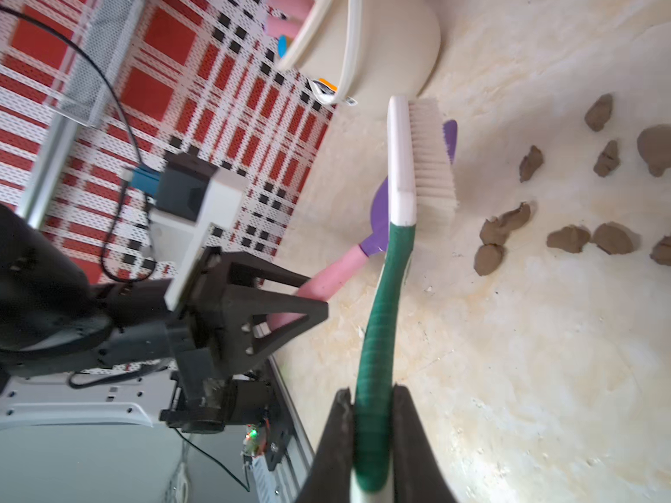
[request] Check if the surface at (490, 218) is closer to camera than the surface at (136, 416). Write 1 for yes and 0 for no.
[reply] 1
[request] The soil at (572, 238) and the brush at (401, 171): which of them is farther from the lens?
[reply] soil
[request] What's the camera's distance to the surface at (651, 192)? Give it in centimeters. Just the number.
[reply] 16.9
